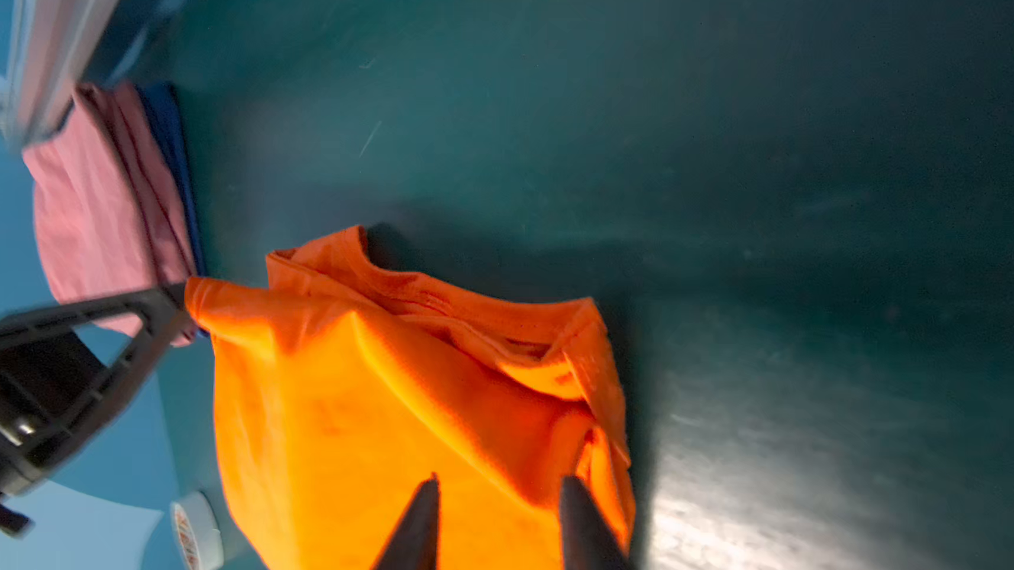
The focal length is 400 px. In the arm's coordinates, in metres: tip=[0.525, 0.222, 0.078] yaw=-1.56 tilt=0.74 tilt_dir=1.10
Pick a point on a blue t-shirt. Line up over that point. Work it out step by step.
Blue t-shirt: pixel (170, 129)
Spot straight below the gripper: (531, 468)
Error right in the image ≈ -0.396 m
Error up in the image ≈ 0.134 m
Image right, in the arm's axes = (cos(yaw), sin(yaw)) = (cos(-1.56), sin(-1.56)) = (0.011, -1.000)
Image up, in the arm's axes = (-sin(yaw), cos(yaw)) = (1.000, 0.011)
Move = error right × image right + error up × image up = -0.396 × (0.011, -1.000) + 0.134 × (1.000, 0.011) = (0.130, 0.397) m
Goal = tip + move = (0.525, 0.222) + (0.130, 0.397) = (0.655, 0.619) m
Length of the move = √(0.130² + 0.397²) = 0.418 m
Lined up before the move (within 0.02 m)? 0.418 ≥ 0.02, so no
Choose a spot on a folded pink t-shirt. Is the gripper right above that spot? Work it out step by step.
Folded pink t-shirt: pixel (96, 203)
Spot straight below the gripper: (531, 468)
Error right in the image ≈ -0.437 m
Error up in the image ≈ 0.074 m
Image right, in the arm's axes = (cos(yaw), sin(yaw)) = (cos(-1.56), sin(-1.56)) = (0.011, -1.000)
Image up, in the arm's axes = (-sin(yaw), cos(yaw)) = (1.000, 0.011)
Move = error right × image right + error up × image up = -0.437 × (0.011, -1.000) + 0.074 × (1.000, 0.011) = (0.069, 0.438) m
Goal = tip + move = (0.525, 0.222) + (0.069, 0.438) = (0.594, 0.660) m
Length of the move = √(0.069² + 0.438²) = 0.443 m
Lined up (within 0.02 m)? 0.443 ≥ 0.02, so no
